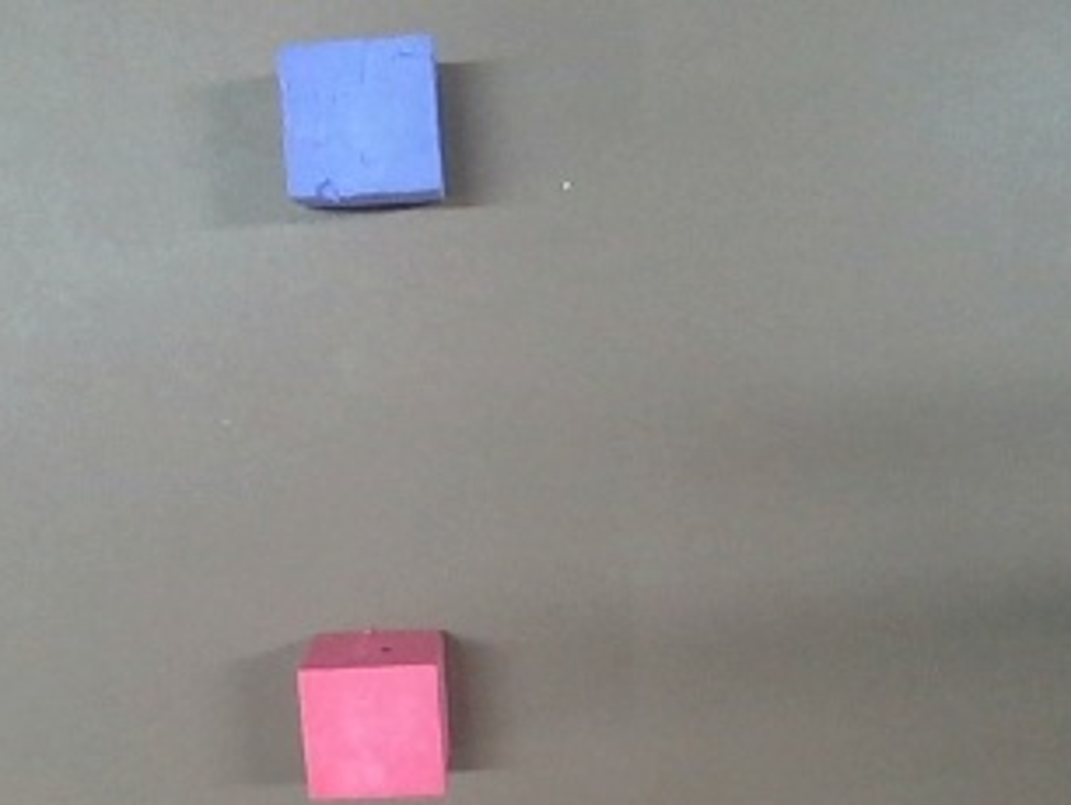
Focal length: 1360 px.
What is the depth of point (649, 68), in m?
0.58
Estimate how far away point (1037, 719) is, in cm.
63.6
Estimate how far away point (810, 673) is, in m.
0.63
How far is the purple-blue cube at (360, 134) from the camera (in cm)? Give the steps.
True size ≈ 6.2 cm
Edges: (354, 39), (366, 203)
Apparent size = √((366 - 354)² + (203 - 39)²) = 164 px
Depth = focal length · true size / apparent size = 1360 · 6.2 / 164 = 51.4 cm
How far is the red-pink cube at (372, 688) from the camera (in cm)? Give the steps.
True size ≈ 7.4 cm
Edges: (370, 631), (376, 795)
Apparent size = √((376 - 370)² + (795 - 631)²) = 164 px
Depth = focal length · true size / apparent size = 1360 · 7.4 / 164 = 61.4 cm
